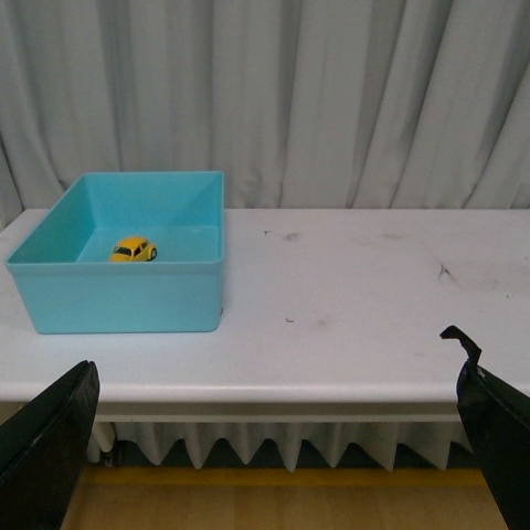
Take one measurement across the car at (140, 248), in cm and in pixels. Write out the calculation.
Physical span: about 6.2 cm
Edges: (114, 248), (156, 248)
Span in the image = 156 - 114 = 42 px
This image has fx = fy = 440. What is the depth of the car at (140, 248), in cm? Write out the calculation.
Depth = focal length * physical span / span in the image = 440 * 6.2 / 42 = 65.0 cm
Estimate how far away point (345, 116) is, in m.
0.69
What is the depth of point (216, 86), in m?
0.67
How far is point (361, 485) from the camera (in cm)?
95.4
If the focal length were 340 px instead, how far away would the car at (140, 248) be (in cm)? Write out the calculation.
Depth = focal length * physical span / span in the image = 340 * 6.2 / 42 = 50.2 cm
